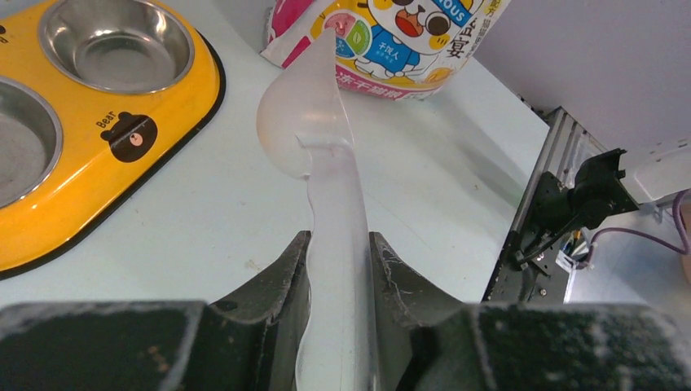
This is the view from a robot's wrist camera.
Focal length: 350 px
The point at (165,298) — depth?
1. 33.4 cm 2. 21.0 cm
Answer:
1
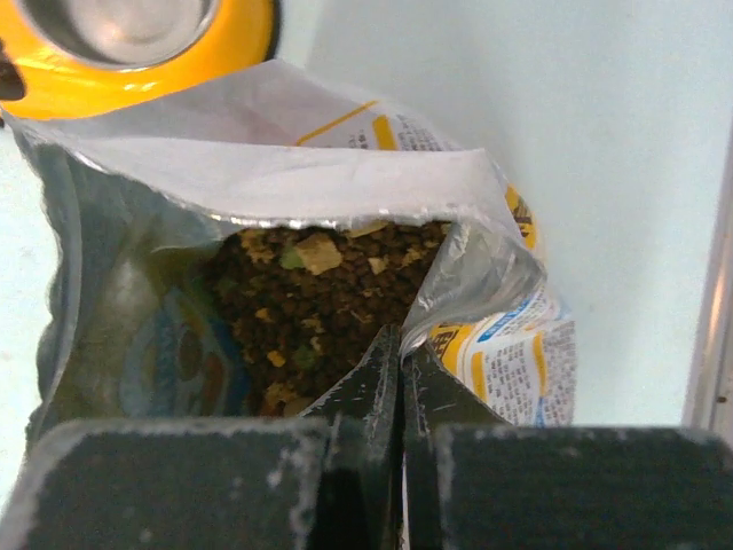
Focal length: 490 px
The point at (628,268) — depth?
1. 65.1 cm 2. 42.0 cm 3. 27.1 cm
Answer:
2
